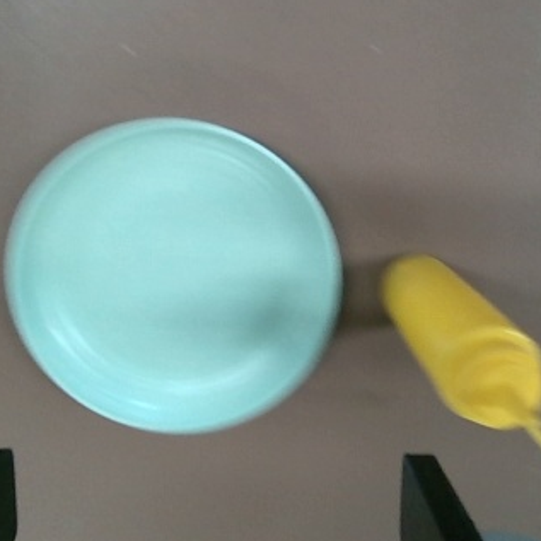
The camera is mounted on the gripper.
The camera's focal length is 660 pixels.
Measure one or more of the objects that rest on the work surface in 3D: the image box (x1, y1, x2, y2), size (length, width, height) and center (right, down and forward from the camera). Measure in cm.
light blue plate: [5, 118, 341, 433], [19.8, 19.4, 2.3], [-5.8, 0.6, 41.6] cm

